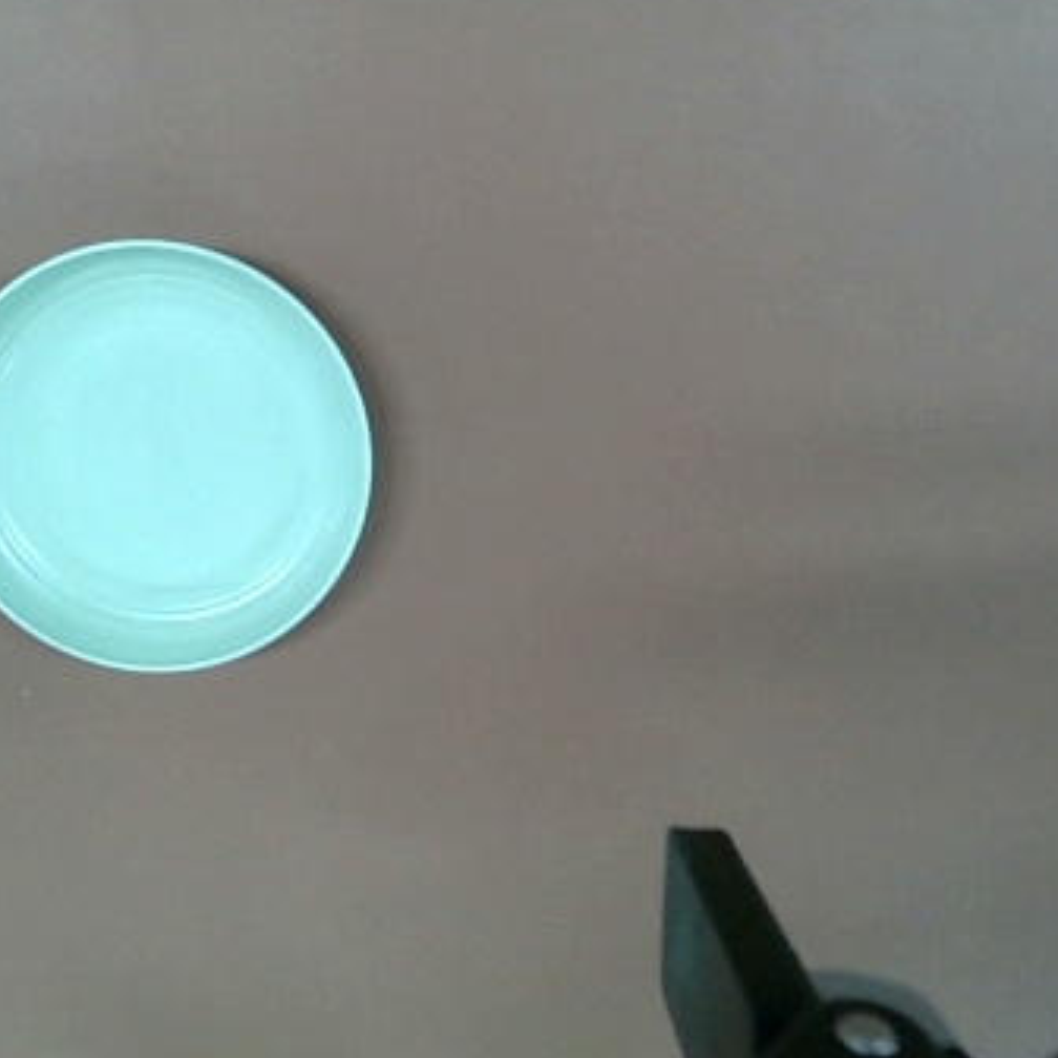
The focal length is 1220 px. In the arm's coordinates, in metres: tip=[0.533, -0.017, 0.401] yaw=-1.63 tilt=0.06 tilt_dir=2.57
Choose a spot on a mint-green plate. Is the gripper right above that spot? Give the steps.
Mint-green plate: pixel (149, 423)
Spot straight below the gripper: (393, 391)
Offset right in the picture: about -0.112 m
Offset up in the picture: about -0.013 m
Picture right, in the arm's axes = (cos(yaw), sin(yaw)) = (cos(-1.63), sin(-1.63)) = (-0.059, -0.998)
Picture up, in the arm's axes = (-sin(yaw), cos(yaw)) = (0.998, -0.059)
Move = offset right * picture right + offset up * picture up = -0.112 * (-0.059, -0.998) + (-0.013) * (0.998, -0.059) = (-0.006, 0.113) m
Target = tip + move = (0.533, -0.017) + (-0.006, 0.113) = (0.527, 0.096) m
Length of the move = sqrt((-0.006)^2 + 0.113^2) = 0.113 m
Lined up (within 0.02 m)? 0.113 >= 0.02, so no
